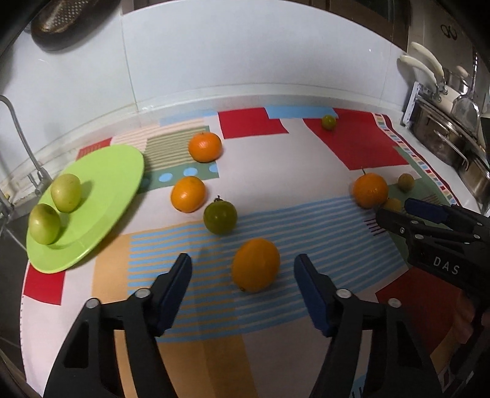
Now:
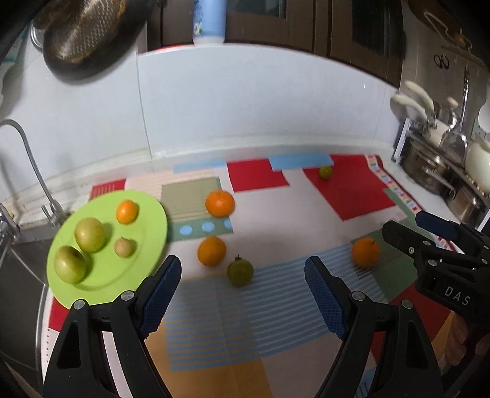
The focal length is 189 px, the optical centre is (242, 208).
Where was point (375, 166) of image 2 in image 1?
[383, 125]
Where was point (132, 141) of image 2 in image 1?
[118, 99]
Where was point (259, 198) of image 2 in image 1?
[252, 144]
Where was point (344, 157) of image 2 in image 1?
[349, 112]
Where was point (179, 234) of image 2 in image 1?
[158, 182]
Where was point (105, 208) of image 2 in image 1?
[86, 166]
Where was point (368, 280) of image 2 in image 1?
[382, 239]
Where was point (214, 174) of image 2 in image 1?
[204, 123]
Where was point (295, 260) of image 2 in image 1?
[289, 208]
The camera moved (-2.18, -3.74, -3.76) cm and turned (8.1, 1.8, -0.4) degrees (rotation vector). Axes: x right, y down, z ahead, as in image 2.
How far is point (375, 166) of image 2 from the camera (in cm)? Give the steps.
Same point in image 1: (383, 125)
Lens distortion: too large to triangulate
Depth ≈ 41.2 cm
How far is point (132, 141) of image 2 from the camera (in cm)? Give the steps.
Same point in image 1: (118, 99)
Lens distortion: too large to triangulate
Depth ≈ 30.2 cm
